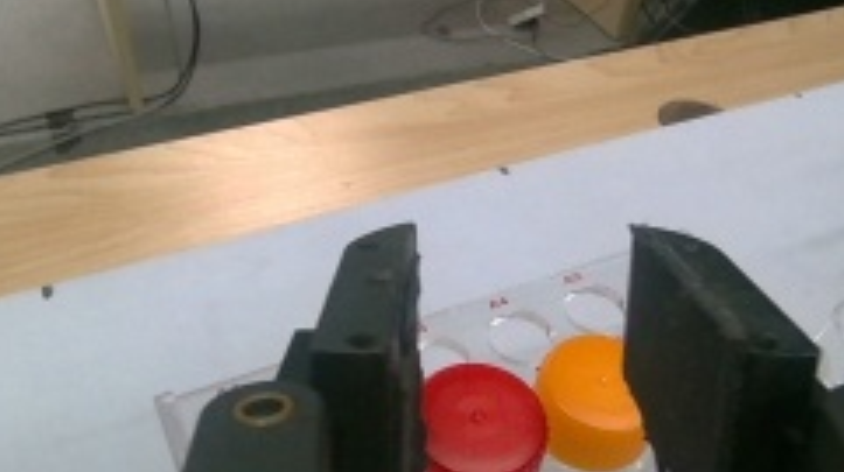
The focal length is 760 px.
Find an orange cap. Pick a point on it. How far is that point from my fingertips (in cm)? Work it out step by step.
Where the fingertips would meet: pixel (515, 293), depth ≈ 11.2 cm
Orange cap: pixel (593, 428), depth ≈ 10.7 cm
Forward = object depth − fingertip depth = 10.7 − 11.2 = -0.5 cm
Right of the fingertips ≈ 1.1 cm
Down from the fingertips ≈ 1.9 cm
Distance = √(forward² + right² + down²) = √((-0.5)² + 1.1² + 1.9²) = 2.3 cm
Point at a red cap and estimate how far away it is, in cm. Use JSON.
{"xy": [481, 407], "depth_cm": 10.3}
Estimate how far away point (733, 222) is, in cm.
34.9
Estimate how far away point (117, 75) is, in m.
1.61
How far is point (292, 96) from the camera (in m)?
1.61
